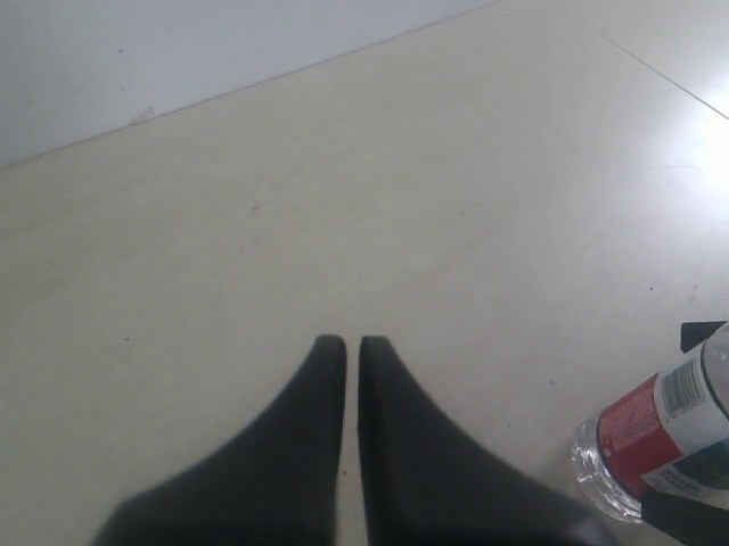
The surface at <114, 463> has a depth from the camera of 30 centimetres.
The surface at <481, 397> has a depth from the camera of 37 centimetres.
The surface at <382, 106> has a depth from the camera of 54 centimetres.
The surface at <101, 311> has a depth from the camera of 35 centimetres.
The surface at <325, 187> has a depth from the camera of 45 centimetres.
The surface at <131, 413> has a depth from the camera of 31 centimetres.
